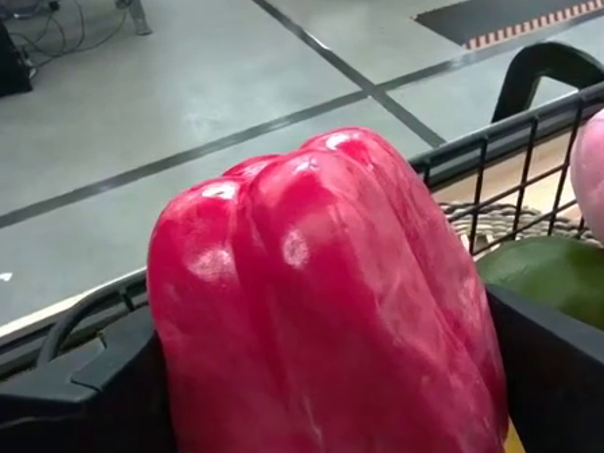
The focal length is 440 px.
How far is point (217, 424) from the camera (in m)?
0.077
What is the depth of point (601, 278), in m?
0.173
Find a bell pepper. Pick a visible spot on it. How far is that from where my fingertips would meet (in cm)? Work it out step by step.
Where the fingertips would meet: at (353, 305), depth ≈ 11.0 cm
Bell pepper: at (324, 321), depth ≈ 7.0 cm
Forward = object depth - fingertip depth = 7.0 - 11.0 = -4.0 cm
Right of the fingertips ≈ -0.8 cm
Down from the fingertips ≈ -0.4 cm
Straight-line distance = √(forward² + right² + down²) = √((-4.0)² + (-0.8)² + (-0.4)²) = 4.1 cm
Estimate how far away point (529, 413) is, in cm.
8.3
